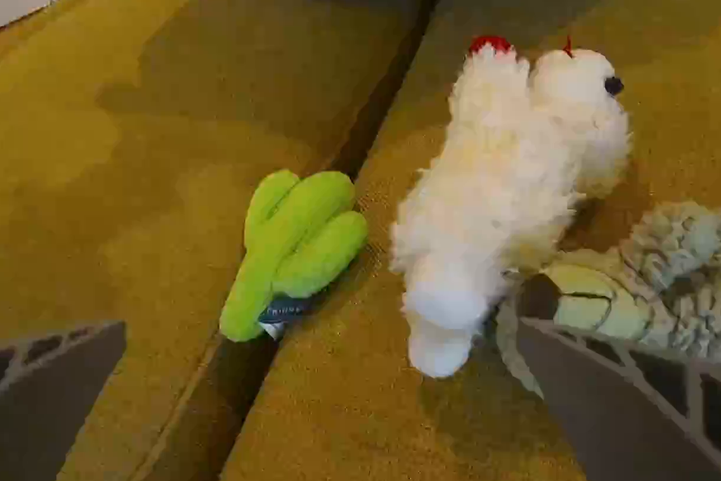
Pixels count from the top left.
Query: After rotating the image 180 degrees, is the lime-green cactus on the left or right of the shaggy grey-beige toy?
Result: right
Query: If I drag the shaggy grey-beige toy straight toward the lime-green cactus, which way does it move in the image, left or right?
Result: left
Query: If the arm reached for the image centre instead of the fluffy white animal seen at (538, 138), which way would it be off from the fluffy white animal, right or left?
Result: left
Query: If the camera moved only as far as the lime-green cactus is away, would it still fall short of the shaggy grey-beige toy?
Result: no
Query: To slide the fluffy white animal to the horizontal centre of the photo, which way should it move, right or left?
Result: left
